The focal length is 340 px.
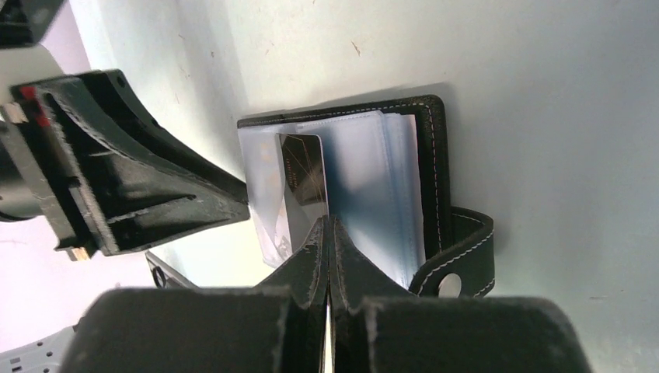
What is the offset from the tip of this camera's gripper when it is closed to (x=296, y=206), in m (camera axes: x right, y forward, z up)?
(-0.018, 0.032, 0.006)

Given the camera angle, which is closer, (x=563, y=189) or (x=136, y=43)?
(x=563, y=189)

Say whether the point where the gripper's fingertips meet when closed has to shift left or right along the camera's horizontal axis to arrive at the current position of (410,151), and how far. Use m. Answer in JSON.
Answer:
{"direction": "right", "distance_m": 0.030}

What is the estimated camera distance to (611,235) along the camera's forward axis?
89 mm

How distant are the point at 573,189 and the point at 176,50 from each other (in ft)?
1.019

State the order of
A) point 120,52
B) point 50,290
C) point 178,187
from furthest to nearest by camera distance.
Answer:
point 50,290, point 120,52, point 178,187

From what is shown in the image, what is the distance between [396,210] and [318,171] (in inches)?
1.77

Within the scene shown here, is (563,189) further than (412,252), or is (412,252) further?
(412,252)

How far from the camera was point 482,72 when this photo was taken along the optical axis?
10.3 cm

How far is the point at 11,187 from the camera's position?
18.0 centimetres

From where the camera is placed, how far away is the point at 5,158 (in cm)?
17.6

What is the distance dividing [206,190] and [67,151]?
72 millimetres

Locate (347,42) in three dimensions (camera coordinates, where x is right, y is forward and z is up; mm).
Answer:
(7, 142, 61)

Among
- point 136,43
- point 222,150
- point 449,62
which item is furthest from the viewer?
point 136,43

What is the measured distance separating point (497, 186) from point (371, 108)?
0.056 meters

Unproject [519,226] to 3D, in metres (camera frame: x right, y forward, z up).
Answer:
(0.060, 0.107, -0.013)

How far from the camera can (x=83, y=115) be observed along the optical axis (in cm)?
16.9

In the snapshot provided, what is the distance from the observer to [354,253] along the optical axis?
101mm

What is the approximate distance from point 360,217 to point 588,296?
0.082 m

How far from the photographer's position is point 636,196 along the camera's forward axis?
83 mm

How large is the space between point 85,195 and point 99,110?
4.7 cm

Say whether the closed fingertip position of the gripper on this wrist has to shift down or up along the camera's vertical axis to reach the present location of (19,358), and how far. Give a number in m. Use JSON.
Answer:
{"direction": "down", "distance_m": 0.178}

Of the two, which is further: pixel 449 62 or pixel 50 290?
pixel 50 290

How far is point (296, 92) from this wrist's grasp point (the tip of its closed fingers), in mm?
75

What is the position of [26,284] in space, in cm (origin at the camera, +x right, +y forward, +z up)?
(-60.2, 65.2, -19.1)

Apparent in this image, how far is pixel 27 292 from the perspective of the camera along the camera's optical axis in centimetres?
65.3

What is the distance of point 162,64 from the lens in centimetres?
32.9
